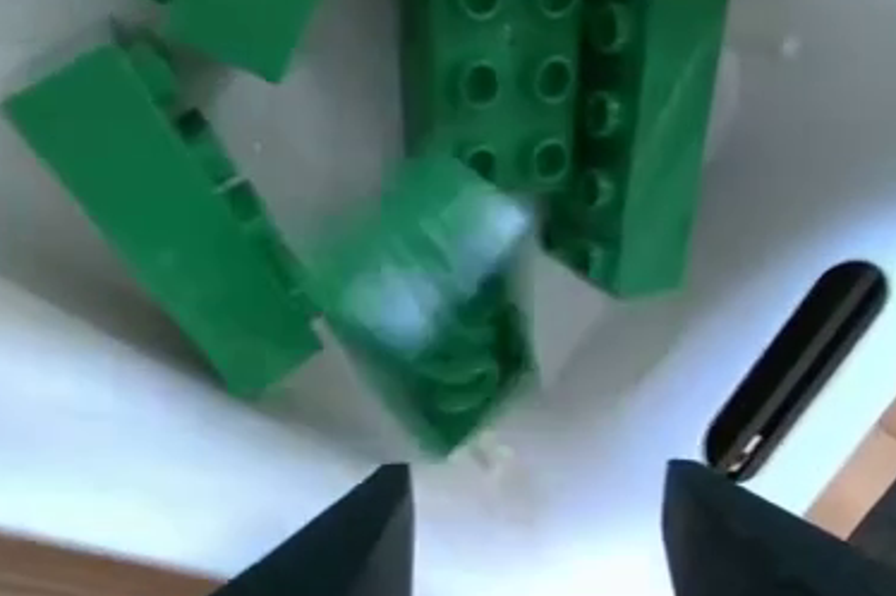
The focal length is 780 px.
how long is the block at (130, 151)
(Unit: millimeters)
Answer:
About 63 mm.
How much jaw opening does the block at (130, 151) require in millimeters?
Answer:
About 24 mm.
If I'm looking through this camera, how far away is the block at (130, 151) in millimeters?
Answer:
About 126 mm.
